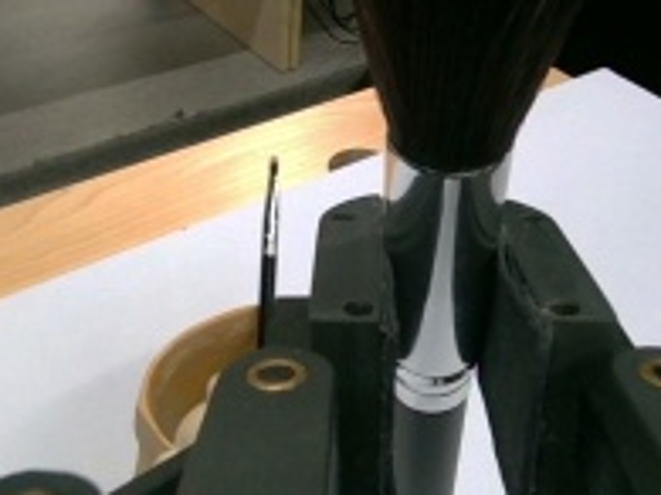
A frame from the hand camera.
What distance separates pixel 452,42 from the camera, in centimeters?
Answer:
~6.9 centimeters
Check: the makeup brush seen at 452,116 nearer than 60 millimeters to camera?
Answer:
no
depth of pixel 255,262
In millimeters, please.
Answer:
~407 millimeters
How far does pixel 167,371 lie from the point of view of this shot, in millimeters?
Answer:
~261 millimeters
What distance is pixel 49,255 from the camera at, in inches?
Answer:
~16.8 inches
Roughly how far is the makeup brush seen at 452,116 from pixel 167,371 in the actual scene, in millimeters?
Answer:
~206 millimeters
